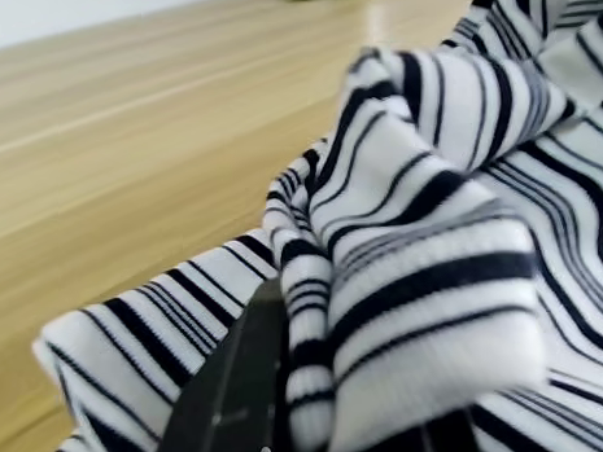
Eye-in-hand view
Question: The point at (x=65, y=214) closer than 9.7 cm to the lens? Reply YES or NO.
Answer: NO.

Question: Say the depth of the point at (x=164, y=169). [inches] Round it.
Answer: Estimated at 9 in.

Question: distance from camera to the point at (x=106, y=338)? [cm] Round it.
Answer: Maybe 10 cm.

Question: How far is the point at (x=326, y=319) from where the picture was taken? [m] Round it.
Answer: Looks like 0.07 m.

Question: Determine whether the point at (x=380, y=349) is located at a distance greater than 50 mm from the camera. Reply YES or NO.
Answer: YES.

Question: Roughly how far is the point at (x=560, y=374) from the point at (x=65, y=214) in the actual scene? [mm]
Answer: The distance is about 206 mm.

